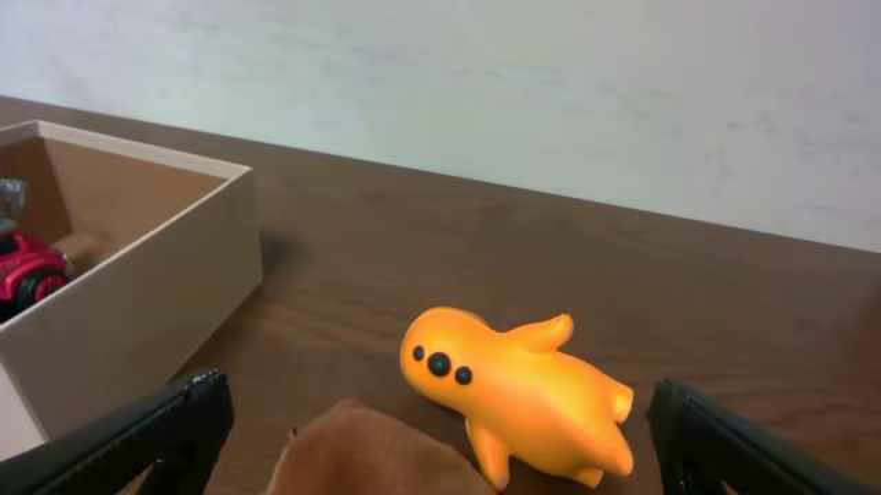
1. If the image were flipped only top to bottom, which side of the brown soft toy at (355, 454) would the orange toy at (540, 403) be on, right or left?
right
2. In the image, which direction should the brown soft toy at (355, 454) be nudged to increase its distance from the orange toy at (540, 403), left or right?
left
